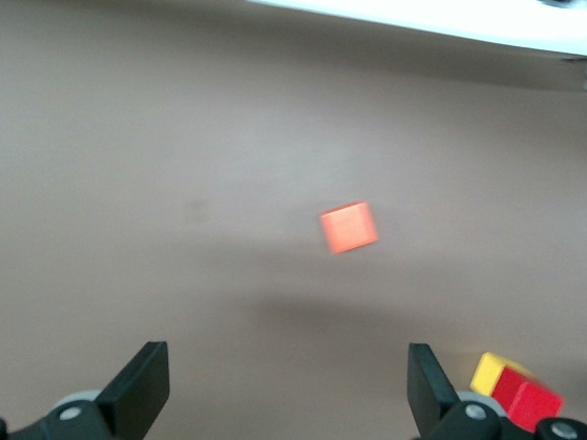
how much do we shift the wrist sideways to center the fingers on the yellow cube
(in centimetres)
Right 23.3 centimetres

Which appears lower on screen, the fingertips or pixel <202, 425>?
Pixel <202, 425>

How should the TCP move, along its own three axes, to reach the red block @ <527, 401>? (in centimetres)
Right 24.5 centimetres / down 18.7 centimetres / forward 26.7 centimetres

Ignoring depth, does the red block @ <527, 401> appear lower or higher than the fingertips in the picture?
Lower

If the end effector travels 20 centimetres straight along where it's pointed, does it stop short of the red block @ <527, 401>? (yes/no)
Yes

